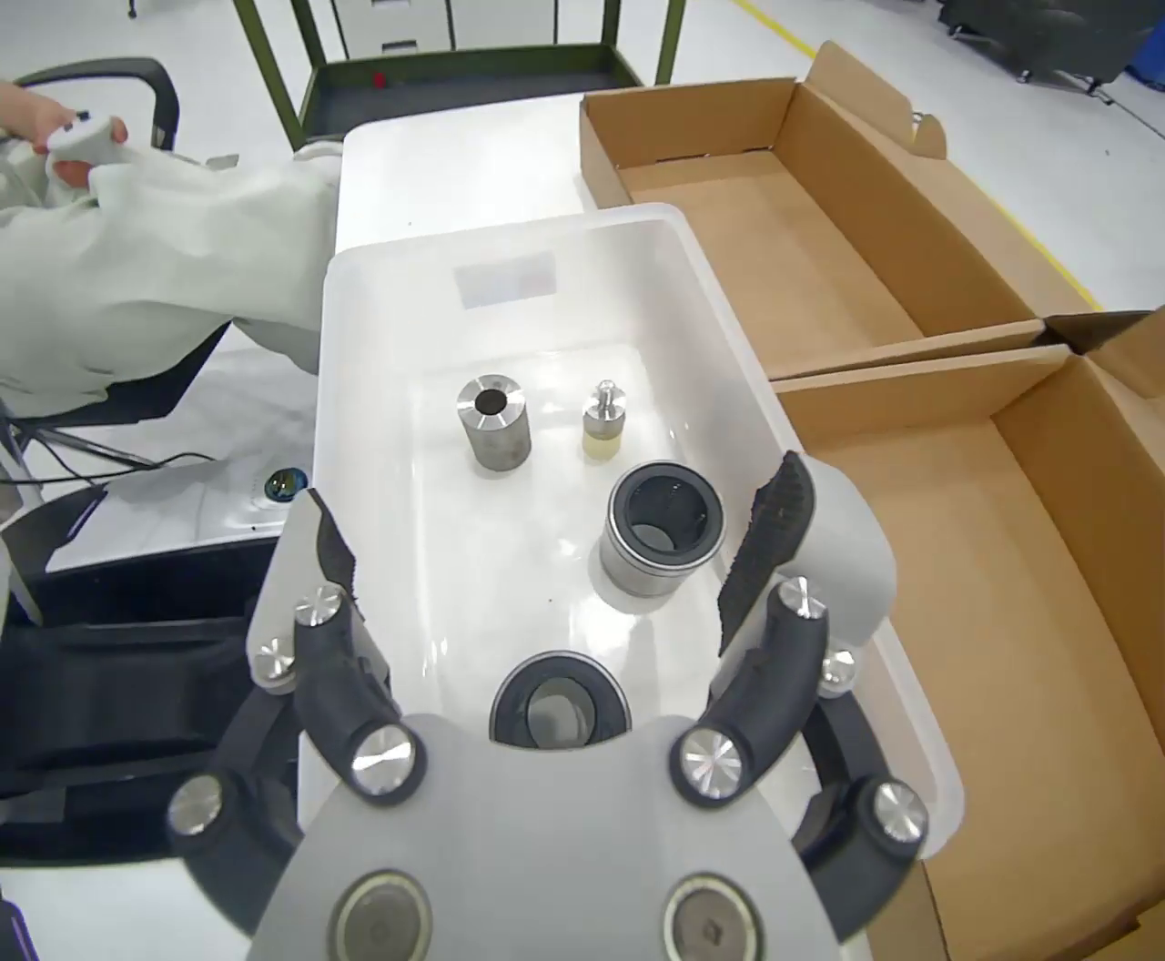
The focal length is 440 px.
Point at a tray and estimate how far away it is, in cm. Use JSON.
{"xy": [510, 235], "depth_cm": 23.3}
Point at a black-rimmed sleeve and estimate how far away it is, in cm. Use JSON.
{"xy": [663, 530], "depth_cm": 24.9}
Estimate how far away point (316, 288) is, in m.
0.435
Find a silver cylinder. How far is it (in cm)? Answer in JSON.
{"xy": [493, 421], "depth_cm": 23.3}
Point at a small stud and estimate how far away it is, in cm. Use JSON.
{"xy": [602, 421], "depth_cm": 24.0}
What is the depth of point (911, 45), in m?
2.196
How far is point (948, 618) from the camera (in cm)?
23.4
